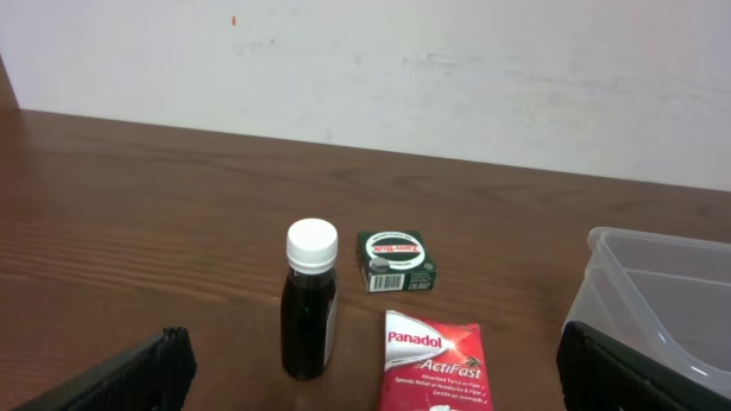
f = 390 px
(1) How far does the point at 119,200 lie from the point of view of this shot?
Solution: Estimated at 43.1 centimetres.
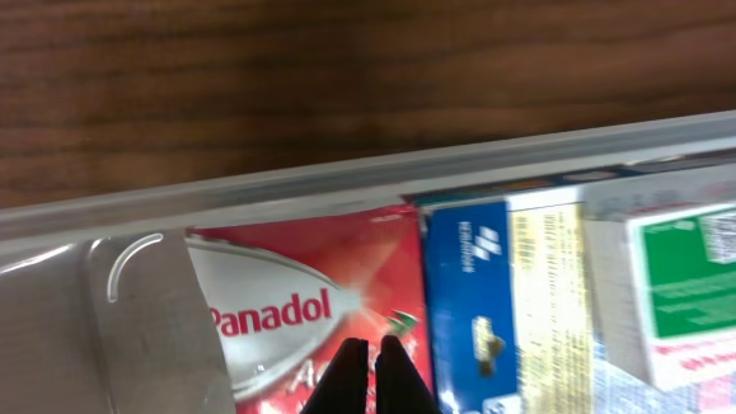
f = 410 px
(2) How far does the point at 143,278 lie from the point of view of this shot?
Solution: Estimated at 15.2 centimetres.
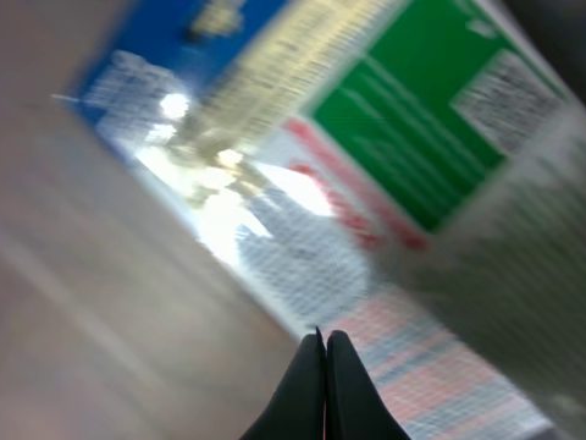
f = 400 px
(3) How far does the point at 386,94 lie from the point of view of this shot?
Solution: Estimated at 9.6 centimetres.
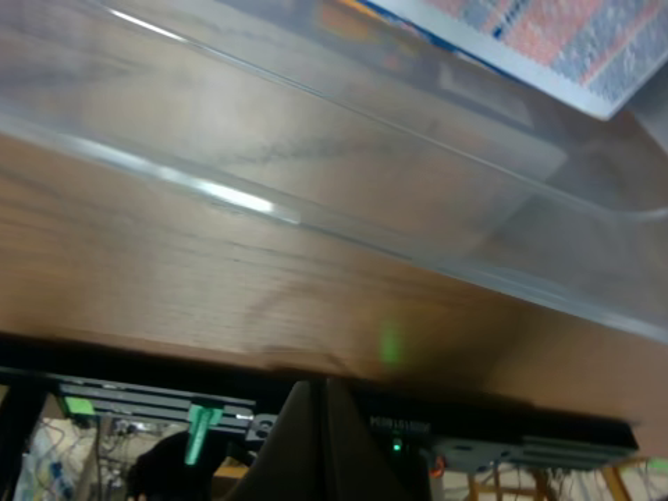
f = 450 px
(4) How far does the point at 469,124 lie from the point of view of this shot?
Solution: Estimated at 16.9 centimetres.
